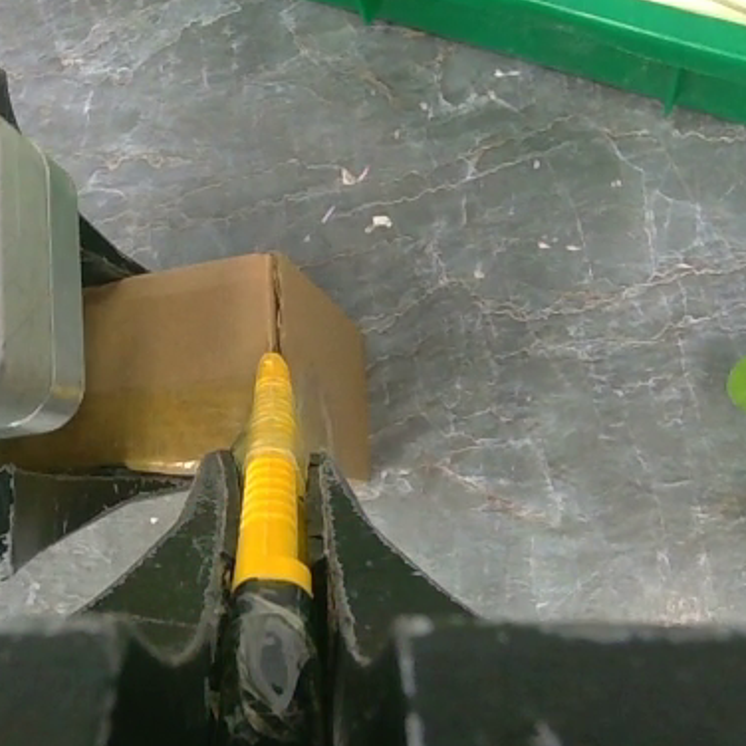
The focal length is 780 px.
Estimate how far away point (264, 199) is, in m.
0.335
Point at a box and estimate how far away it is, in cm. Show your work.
Position in the image: (175, 338)
Edges: (173, 472), (178, 270)
Size in the image = √((178 - 173)² + (472 - 270)²) = 202 px
Real size ≈ 5.8 cm
Depth = focal length · real size / size in the image = 780 · 5.8 / 202 = 22.4 cm
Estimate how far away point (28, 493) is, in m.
0.160
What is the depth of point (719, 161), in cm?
27.6
